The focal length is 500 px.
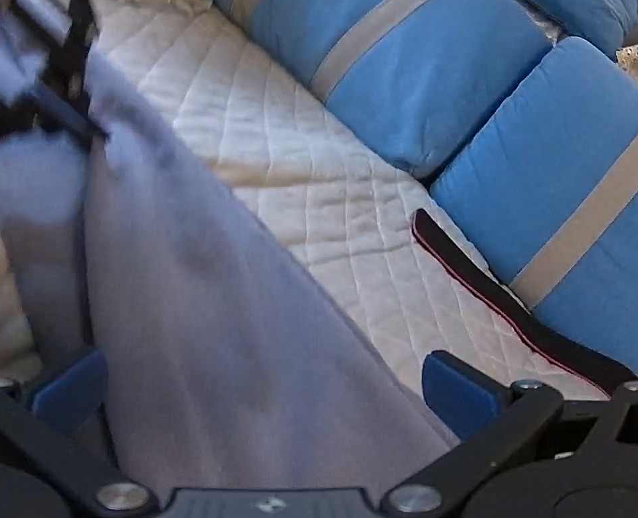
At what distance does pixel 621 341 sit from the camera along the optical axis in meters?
0.509

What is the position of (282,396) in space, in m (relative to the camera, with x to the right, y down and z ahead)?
(-0.016, 0.064, 0.224)

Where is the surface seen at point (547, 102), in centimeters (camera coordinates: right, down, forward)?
(30.1, -19.7, 57.8)

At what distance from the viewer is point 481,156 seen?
614 mm

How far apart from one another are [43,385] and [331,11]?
27.60 inches

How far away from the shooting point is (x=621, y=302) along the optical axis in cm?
51.4

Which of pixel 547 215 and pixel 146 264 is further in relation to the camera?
pixel 547 215

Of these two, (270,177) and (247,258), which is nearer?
(247,258)

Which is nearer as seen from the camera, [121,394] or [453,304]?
[121,394]

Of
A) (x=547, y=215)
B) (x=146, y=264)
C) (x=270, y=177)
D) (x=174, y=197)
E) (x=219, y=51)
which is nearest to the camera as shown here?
(x=146, y=264)

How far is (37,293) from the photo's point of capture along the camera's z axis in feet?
0.649

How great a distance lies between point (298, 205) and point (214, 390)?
0.807ft

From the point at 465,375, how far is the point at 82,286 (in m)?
0.169

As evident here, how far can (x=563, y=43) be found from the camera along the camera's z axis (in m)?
0.595

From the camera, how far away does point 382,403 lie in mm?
256

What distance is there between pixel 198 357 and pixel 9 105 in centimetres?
14.3

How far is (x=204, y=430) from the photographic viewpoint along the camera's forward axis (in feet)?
0.625

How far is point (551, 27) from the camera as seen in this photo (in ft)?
2.203

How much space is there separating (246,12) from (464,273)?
53.5 centimetres

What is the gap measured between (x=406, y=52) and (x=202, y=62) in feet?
0.906

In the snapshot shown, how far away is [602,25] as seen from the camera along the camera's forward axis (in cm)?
61.4

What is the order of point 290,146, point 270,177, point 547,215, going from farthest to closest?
point 547,215 → point 290,146 → point 270,177

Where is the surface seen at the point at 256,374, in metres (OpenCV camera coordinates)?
(-0.028, 0.053, 0.223)
